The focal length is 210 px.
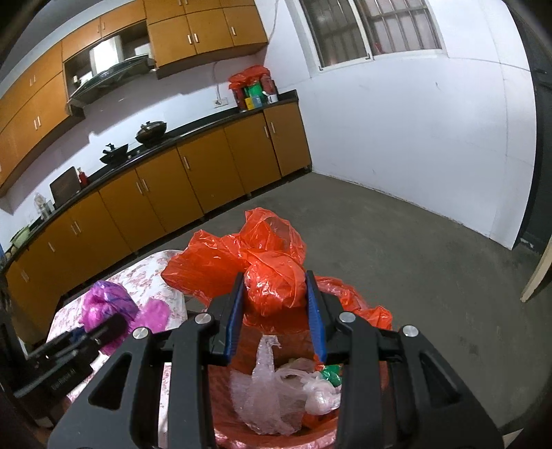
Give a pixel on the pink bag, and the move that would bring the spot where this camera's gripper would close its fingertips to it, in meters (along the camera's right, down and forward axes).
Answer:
(107,304), offset (-0.145, 0.031, 0.000)

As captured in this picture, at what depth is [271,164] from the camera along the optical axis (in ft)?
6.258

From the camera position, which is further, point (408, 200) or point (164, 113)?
point (164, 113)

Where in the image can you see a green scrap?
(331, 374)

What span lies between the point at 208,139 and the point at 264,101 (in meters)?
0.753

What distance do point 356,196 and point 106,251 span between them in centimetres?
213.8

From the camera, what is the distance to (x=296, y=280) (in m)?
0.108

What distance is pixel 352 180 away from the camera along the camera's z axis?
1.707 meters

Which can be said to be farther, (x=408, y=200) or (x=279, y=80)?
(x=279, y=80)

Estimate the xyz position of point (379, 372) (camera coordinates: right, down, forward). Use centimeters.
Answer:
(3.1, 4.5, 4.7)

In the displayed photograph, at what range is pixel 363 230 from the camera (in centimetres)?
116.5

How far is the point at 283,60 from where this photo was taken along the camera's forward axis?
1584mm

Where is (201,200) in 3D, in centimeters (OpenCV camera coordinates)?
(-62.8, -20.3, 172.2)

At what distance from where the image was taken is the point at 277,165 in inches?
76.40

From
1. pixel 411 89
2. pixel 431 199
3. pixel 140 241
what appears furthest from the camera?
pixel 140 241

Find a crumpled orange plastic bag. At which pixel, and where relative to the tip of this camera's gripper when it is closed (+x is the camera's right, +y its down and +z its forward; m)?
(251, 270), offset (-0.014, -0.012, -0.017)

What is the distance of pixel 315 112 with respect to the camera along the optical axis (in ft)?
5.469

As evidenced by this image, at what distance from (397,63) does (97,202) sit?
230.9cm

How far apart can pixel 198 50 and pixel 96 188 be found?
4.835ft

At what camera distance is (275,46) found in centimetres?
154.3
